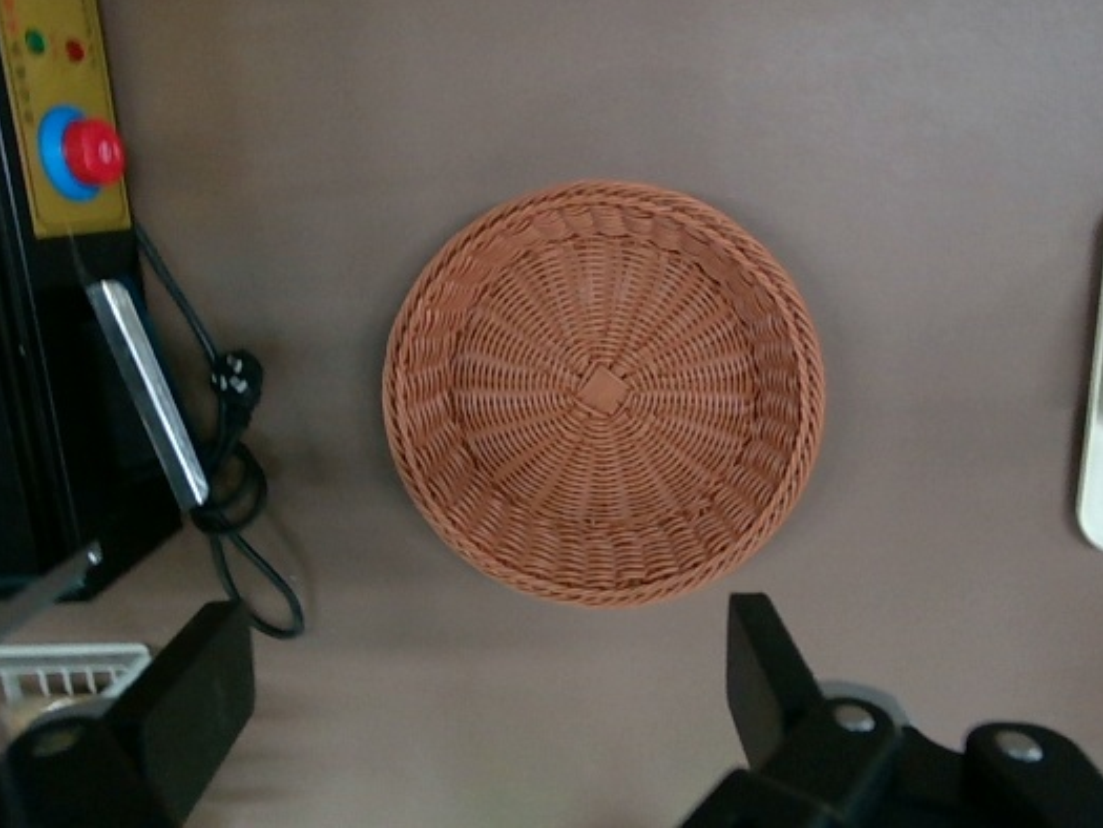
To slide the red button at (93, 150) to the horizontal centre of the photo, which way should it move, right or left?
Right.
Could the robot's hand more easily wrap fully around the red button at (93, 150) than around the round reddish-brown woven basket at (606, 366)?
Yes.
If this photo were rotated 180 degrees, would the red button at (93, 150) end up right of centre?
Yes.
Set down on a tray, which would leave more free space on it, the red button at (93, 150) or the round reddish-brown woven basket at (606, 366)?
The red button.
